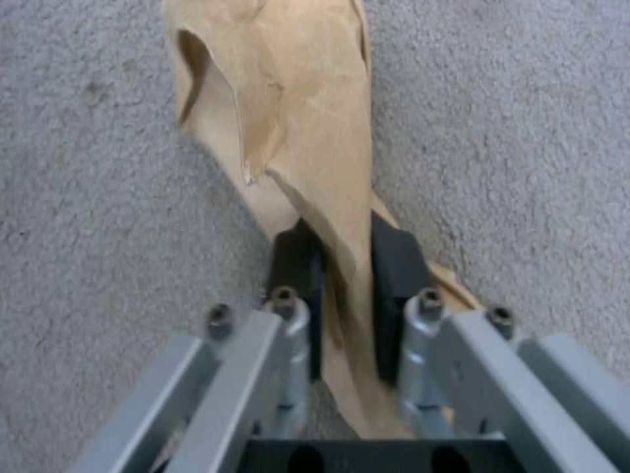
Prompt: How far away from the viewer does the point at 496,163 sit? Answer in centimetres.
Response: Around 16.1 centimetres.

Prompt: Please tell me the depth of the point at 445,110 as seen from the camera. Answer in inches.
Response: Around 6.3 inches.

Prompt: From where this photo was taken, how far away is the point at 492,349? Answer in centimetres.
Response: Around 6.7 centimetres.

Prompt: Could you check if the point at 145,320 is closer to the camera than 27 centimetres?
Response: Yes.

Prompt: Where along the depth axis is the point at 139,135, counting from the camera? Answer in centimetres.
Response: Around 14.2 centimetres.

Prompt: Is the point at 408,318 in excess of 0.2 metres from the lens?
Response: No.

